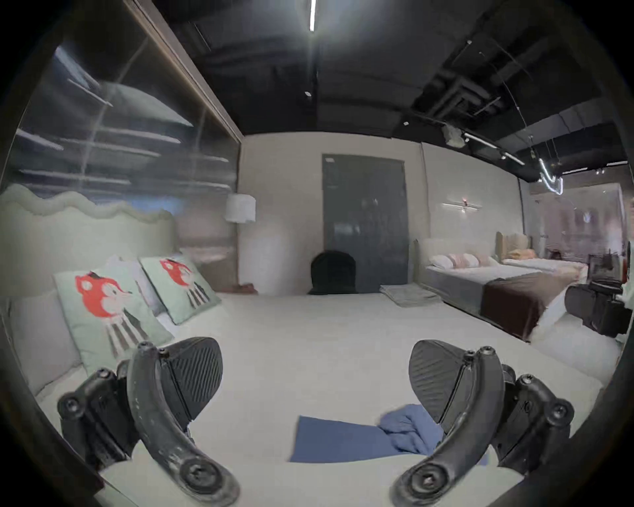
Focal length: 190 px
the spot at (396, 125) depth (from camera): 2.38m
the spot at (429, 169) depth value: 2.81m
the spot at (449, 191) distance from lens: 2.84m
the spot at (309, 246) camera range: 2.81m
3D distance between the spot at (396, 125) and the spot at (429, 169): 1.03m
